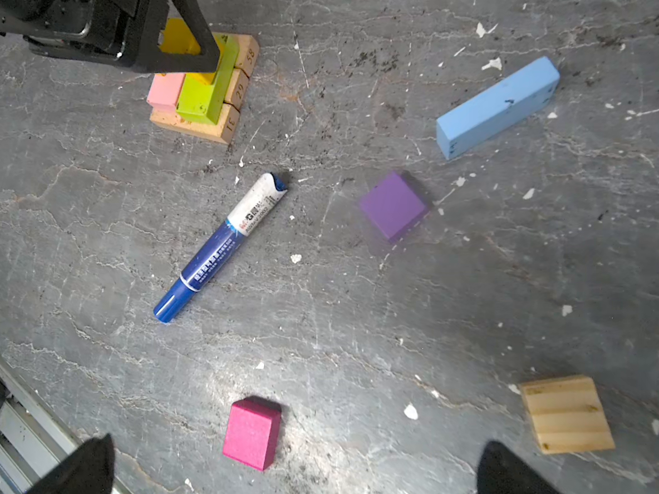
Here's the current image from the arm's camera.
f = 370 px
[INFO] the magenta cube at (x=252, y=431) grip opening: 3 cm.
[INFO] the magenta cube at (x=252, y=431) camera distance: 23 cm.
[INFO] the purple cube at (x=393, y=207) breadth: 3 cm.
[INFO] the light-blue block z distance from camera: 20 cm.
